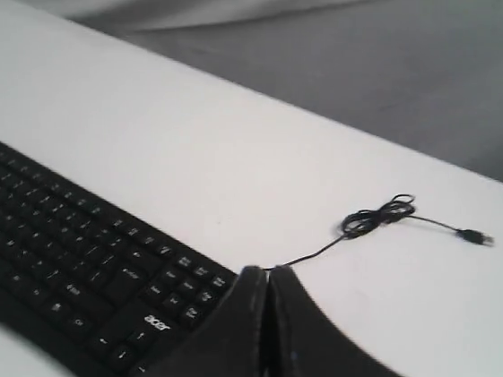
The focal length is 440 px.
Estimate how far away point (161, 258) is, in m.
0.40
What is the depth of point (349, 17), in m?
1.03
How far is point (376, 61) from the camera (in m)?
1.06
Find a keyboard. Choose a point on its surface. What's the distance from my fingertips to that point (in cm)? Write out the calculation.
Where the fingertips would meet: pixel (266, 320), depth ~ 12.0 cm
Keyboard: pixel (107, 293), depth ~ 36.7 cm
Forward = object depth - fingertip depth = 36.7 - 12.0 = 24.7 cm
Right of the fingertips ~ -12.9 cm
Down from the fingertips ~ 4.6 cm
Distance = sqrt(forward**2 + right**2 + down**2) = sqrt(24.7**2 + (-12.9)**2 + 4.6**2) = 28.2 cm
